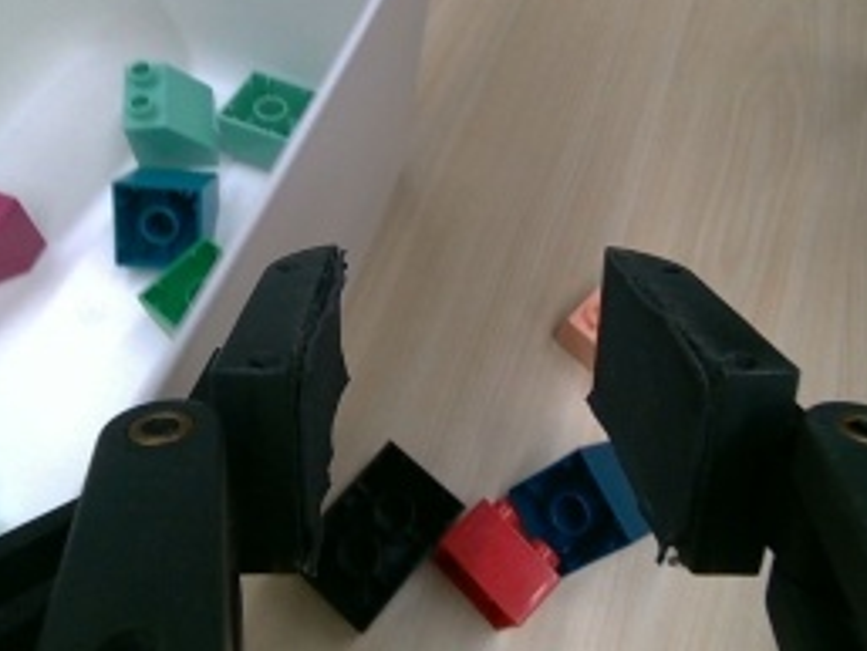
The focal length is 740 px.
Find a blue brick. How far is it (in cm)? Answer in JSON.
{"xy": [166, 197], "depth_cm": 26.3}
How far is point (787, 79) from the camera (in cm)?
35.4
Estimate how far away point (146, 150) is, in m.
0.282
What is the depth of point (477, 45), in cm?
34.9
